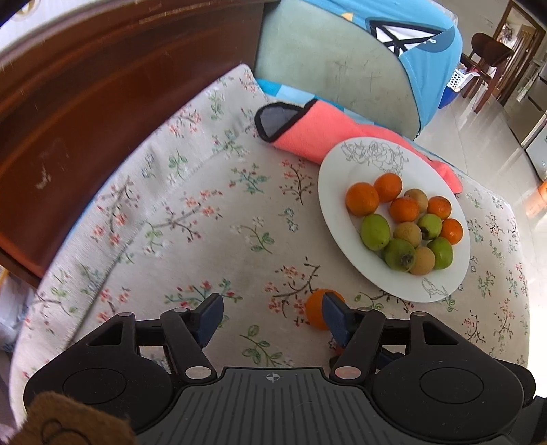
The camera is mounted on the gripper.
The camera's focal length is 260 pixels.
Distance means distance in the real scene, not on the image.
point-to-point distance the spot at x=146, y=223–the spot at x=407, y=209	25 centimetres
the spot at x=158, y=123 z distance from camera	23 centimetres
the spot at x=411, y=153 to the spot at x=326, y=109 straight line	13 centimetres
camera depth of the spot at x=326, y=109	29 centimetres
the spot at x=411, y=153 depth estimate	29 centimetres
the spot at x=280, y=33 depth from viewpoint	32 centimetres
